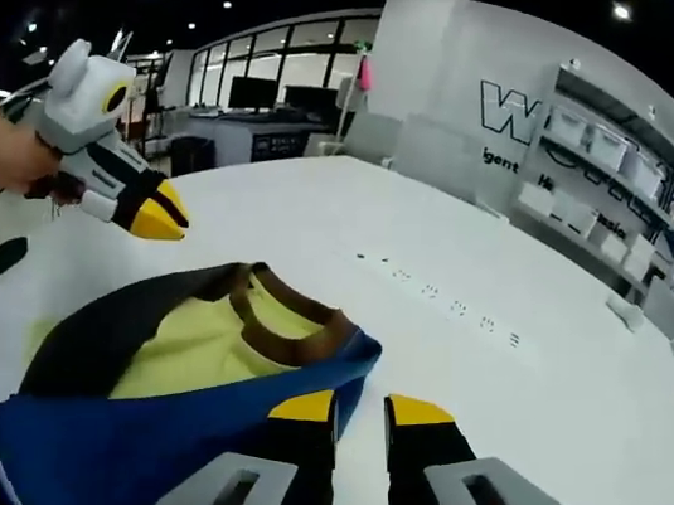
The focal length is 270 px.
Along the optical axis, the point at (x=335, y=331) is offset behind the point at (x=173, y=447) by 9 cm.
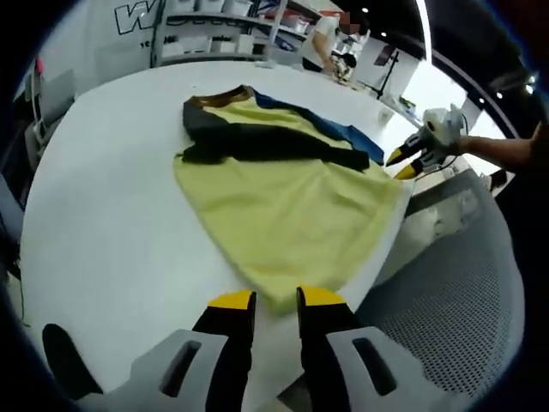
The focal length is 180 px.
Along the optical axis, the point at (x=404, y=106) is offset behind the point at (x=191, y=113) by 244 cm.
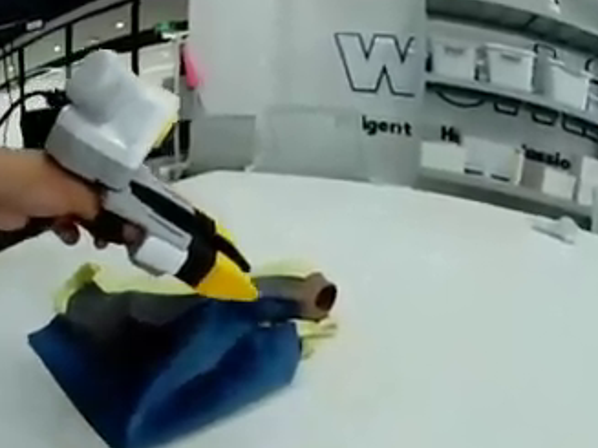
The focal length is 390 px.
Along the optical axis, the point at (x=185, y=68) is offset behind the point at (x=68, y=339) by 287 cm.
